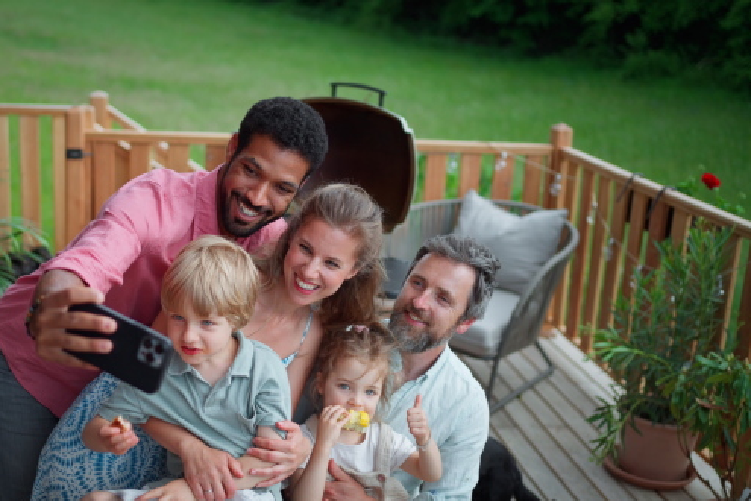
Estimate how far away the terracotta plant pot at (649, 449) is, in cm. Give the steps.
Edges: (603, 461), (691, 461)
Physical size ≈ 31.3 cm
Size in the image = 691 − 603 = 88 px
Focal length ≈ 910 px
Depth = focal length × physical size / size in the image = 910 × 31.3 / 88 = 323.7 cm
